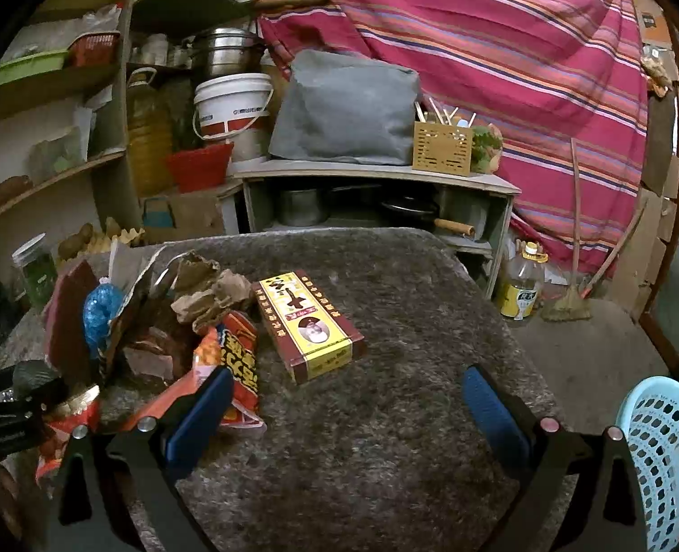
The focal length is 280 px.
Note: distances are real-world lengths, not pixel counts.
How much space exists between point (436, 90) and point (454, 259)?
834 millimetres

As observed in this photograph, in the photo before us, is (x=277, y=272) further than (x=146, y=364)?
Yes

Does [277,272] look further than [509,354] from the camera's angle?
Yes

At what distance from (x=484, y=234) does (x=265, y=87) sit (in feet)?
2.890

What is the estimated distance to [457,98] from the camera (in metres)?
0.806

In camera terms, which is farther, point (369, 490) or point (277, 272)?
point (277, 272)

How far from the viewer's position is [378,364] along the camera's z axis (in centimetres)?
20.0

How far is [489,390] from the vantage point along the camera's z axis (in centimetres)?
7.8

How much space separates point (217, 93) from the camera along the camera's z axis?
722 mm

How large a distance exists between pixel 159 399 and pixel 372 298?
211mm

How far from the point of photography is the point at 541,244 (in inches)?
39.55

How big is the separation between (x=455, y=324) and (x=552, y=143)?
3.818 ft

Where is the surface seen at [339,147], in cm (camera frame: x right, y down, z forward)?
(-0.2, -37.0, 73.9)

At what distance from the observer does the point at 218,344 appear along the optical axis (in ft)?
0.502

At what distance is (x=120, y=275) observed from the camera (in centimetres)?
21.0

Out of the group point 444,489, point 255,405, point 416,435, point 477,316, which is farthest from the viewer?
point 477,316

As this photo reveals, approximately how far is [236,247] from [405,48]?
95.9 centimetres

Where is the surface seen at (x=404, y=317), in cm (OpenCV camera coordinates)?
(5.8, 3.7, 24.5)

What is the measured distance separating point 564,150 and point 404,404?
1303 millimetres

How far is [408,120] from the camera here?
64.5cm

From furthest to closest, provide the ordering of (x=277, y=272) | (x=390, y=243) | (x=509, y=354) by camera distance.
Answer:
(x=390, y=243) > (x=277, y=272) > (x=509, y=354)

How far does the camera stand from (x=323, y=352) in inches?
7.50

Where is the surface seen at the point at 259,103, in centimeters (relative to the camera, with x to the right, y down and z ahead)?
(-28.4, -60.3, 80.9)
